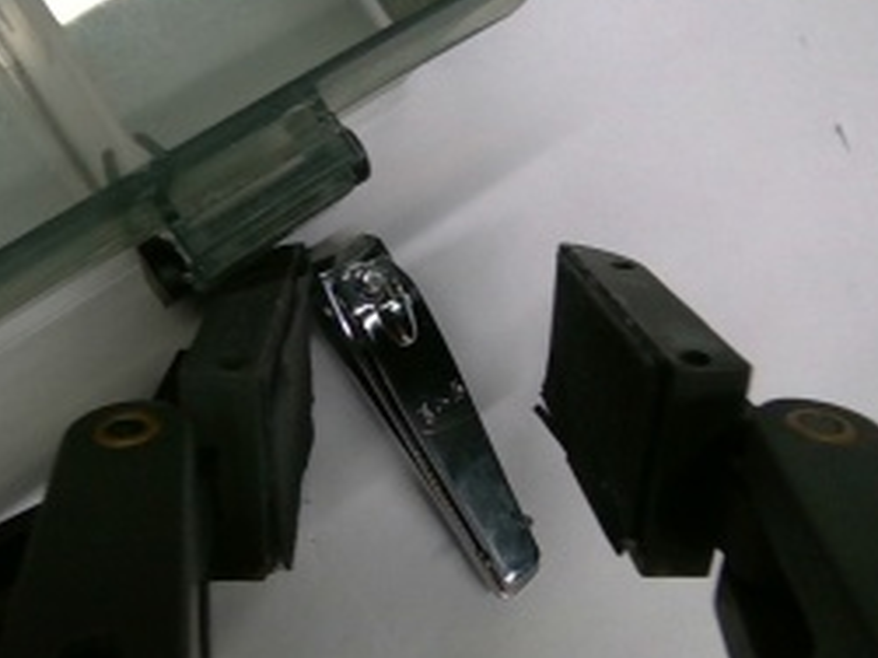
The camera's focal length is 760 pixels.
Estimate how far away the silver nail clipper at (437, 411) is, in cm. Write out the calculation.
Physical size ~ 1.2 cm
Edges: (397, 436), (468, 392)
Size in pixels = sqrt((468 - 397)**2 + (436 - 392)**2) = 84 px
Distance = focal length * physical size / size in pixels = 760 * 1.2 / 84 = 10.9 cm
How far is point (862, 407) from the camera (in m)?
0.14
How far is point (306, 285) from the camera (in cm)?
9.5
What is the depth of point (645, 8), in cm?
13.0
